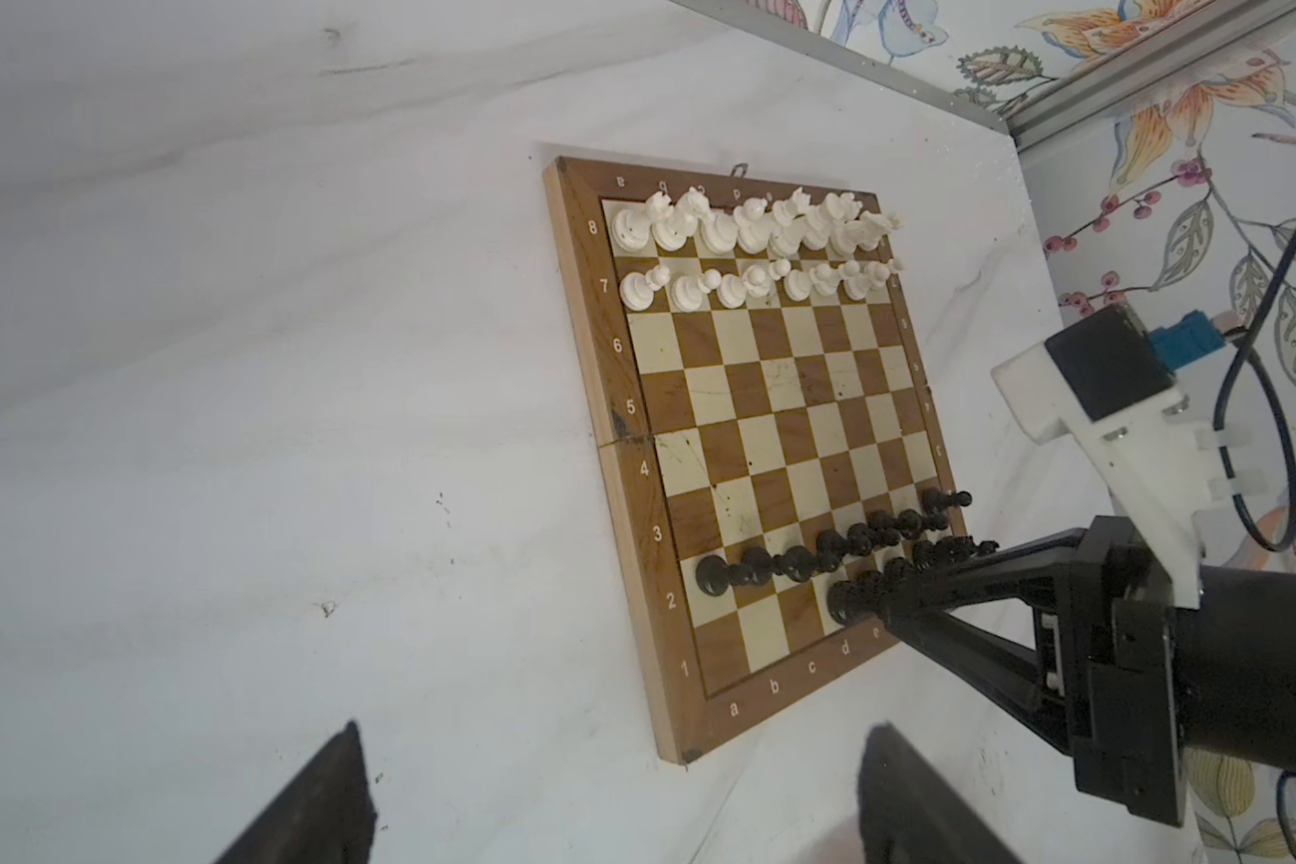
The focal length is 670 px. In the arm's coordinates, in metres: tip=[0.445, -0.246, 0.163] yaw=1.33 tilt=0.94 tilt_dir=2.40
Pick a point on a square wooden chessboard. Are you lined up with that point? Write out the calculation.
Square wooden chessboard: at (763, 411)
Where the gripper would land if lowered vertically: (346, 694)
Error right in the picture ~ 0.178 m
Error up in the picture ~ 0.112 m
Picture right, in the arm's axes = (cos(yaw), sin(yaw)) = (cos(1.33), sin(1.33)) = (0.238, 0.971)
Picture up, in the arm's axes = (-sin(yaw), cos(yaw)) = (-0.971, 0.238)
Move = error right * picture right + error up * picture up = 0.178 * (0.238, 0.971) + 0.112 * (-0.971, 0.238) = (-0.066, 0.199) m
Goal = tip + move = (0.445, -0.246) + (-0.066, 0.199) = (0.379, -0.047) m
Distance to move = sqrt((-0.066)**2 + 0.199**2) = 0.210 m
Lined up (within 0.02 m)? 0.210 >= 0.02, so no
